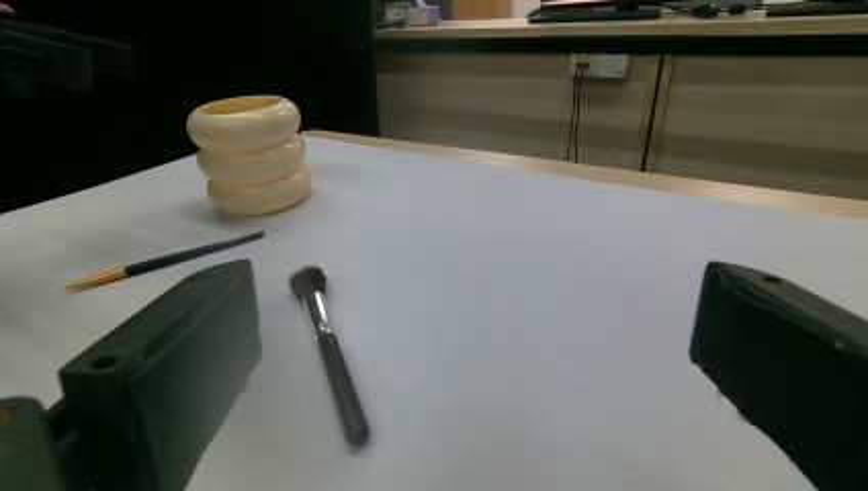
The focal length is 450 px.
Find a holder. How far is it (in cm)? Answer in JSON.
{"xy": [246, 154], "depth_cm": 39.9}
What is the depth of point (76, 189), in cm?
82.5
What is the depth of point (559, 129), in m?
1.51
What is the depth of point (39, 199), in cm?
78.2
